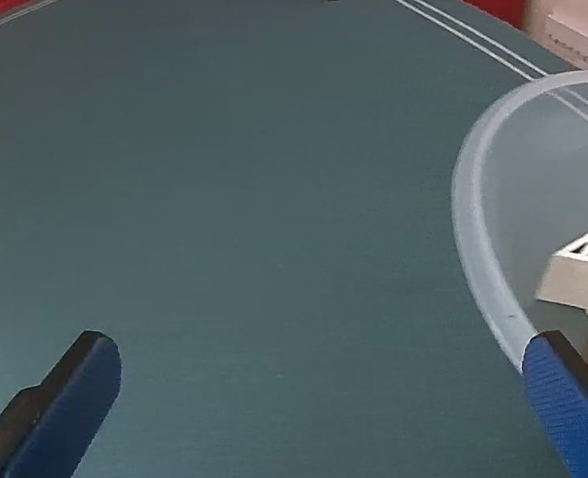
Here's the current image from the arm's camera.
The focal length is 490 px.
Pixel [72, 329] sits 191 mm from the camera.
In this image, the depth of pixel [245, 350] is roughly 180 mm.
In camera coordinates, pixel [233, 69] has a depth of 313 mm.
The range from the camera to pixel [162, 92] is 304 mm.
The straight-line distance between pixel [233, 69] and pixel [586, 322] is 259 mm.
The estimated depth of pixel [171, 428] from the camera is 161 mm.
